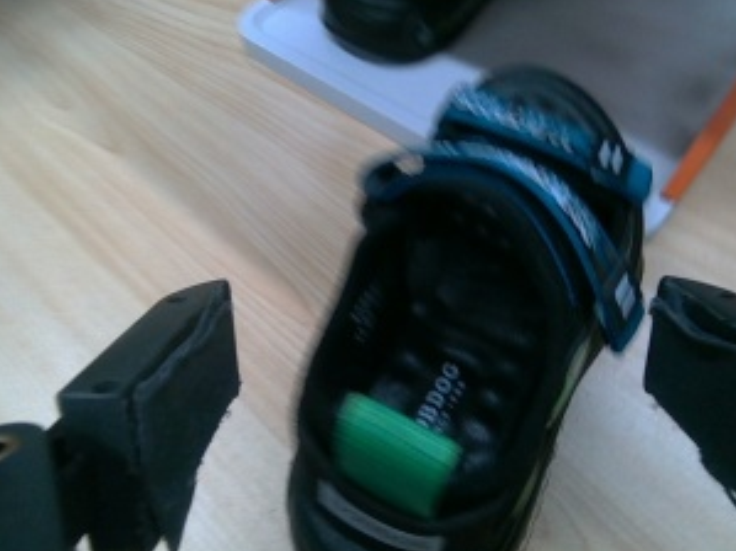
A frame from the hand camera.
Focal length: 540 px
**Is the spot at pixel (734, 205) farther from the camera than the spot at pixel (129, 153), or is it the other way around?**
the spot at pixel (129, 153)

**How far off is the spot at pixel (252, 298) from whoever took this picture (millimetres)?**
217 mm

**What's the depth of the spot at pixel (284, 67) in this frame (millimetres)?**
276 mm

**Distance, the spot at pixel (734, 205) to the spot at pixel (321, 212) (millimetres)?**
175 mm

